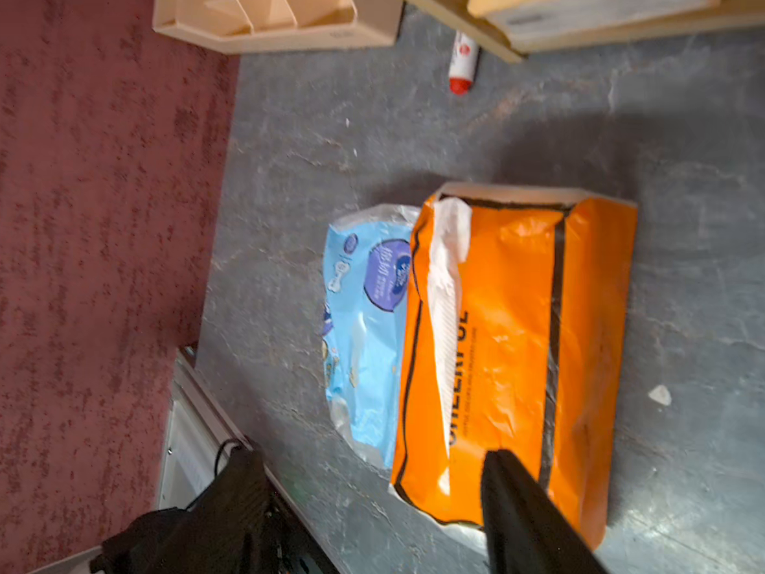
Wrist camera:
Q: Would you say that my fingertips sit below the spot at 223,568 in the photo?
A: Nope.
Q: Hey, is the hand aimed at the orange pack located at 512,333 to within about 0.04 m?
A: nope
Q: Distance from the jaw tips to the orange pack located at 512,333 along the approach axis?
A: I'd say 8 cm.
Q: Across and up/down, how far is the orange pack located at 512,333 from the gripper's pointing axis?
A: Shift 6 cm right and 3 cm down.
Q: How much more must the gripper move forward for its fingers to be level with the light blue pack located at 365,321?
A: About 18 cm along the axis.
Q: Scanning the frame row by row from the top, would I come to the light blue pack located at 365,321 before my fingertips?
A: Yep.
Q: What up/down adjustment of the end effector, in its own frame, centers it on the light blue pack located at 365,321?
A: The gripper should go 10 cm down.
